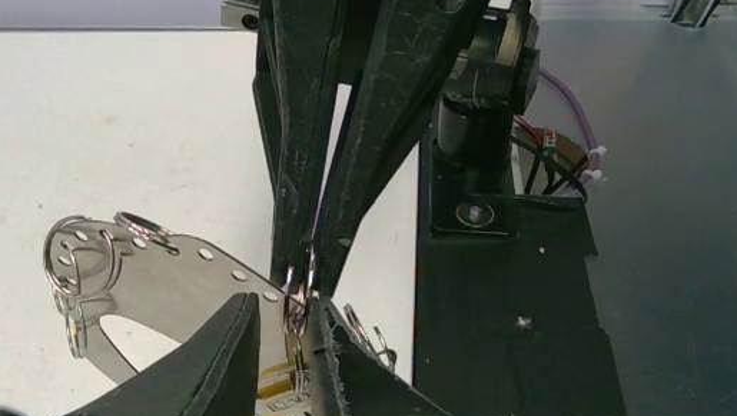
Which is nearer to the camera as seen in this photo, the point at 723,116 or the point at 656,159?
the point at 656,159

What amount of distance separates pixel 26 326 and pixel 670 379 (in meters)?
0.458

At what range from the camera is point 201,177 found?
56.4cm

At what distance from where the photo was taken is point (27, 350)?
1.403 ft

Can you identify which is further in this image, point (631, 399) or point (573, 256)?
point (573, 256)

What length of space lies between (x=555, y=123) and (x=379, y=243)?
0.233 metres

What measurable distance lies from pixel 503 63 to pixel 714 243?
0.223 metres

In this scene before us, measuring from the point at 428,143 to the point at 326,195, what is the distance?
43.3cm

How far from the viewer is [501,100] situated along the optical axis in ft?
1.569

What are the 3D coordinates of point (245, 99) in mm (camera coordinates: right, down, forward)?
(-132, -115, 655)

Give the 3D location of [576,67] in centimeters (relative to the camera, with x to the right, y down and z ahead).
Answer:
(21.7, -14.7, 68.5)

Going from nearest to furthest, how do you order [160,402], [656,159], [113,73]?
1. [160,402]
2. [656,159]
3. [113,73]

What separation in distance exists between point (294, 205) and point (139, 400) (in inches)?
3.06

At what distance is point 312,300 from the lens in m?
0.142

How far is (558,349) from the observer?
43.2 centimetres

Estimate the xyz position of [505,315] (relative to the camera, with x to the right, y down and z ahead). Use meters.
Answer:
(0.097, 0.077, 0.453)

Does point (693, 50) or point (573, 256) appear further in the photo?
point (693, 50)

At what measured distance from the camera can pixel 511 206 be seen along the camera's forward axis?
1.722 feet

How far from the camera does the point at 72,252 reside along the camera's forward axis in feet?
0.509

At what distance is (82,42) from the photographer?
74.7 cm

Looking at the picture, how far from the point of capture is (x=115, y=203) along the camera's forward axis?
53.9 cm

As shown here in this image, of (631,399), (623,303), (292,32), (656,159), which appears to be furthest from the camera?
(656,159)

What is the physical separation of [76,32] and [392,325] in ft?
1.944
